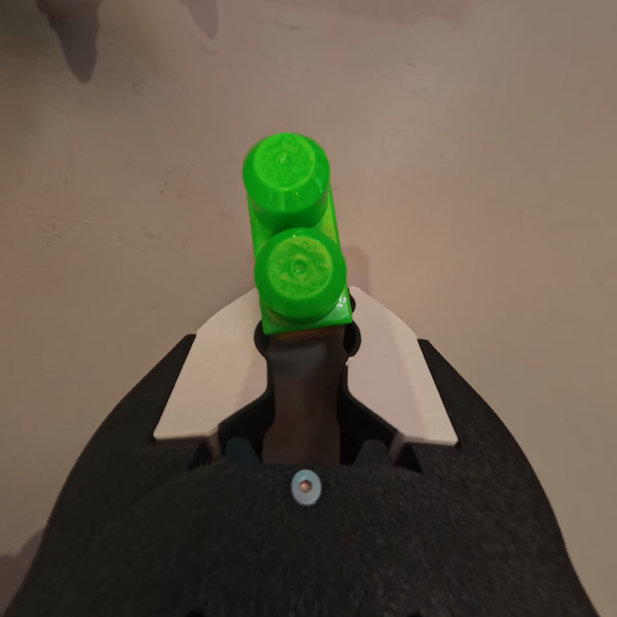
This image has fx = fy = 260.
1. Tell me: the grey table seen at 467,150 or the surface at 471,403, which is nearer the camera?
Measured from the camera, the closer of the grey table seen at 467,150 and the surface at 471,403 is the surface at 471,403.
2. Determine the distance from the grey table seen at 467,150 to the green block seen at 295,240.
In the real scene, the grey table seen at 467,150 and the green block seen at 295,240 are separated by 6.2 in, point to point.
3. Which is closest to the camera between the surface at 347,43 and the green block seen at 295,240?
For the surface at 347,43 versus the green block seen at 295,240, closer to the camera is the green block seen at 295,240.
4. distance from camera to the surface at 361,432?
Seen from the camera, the surface at 361,432 lies at a depth of 2.8 in.
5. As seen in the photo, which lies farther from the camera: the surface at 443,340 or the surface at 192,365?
Between the surface at 443,340 and the surface at 192,365, the one lying at greater depth is the surface at 443,340.
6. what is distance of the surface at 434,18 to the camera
From where the picture was taken, the surface at 434,18 is about 7.1 in away.
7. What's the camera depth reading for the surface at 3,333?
From where the picture was taken, the surface at 3,333 is about 5.9 in away.
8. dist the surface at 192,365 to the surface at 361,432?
A string stretched from the surface at 192,365 to the surface at 361,432 would measure 2.1 in.
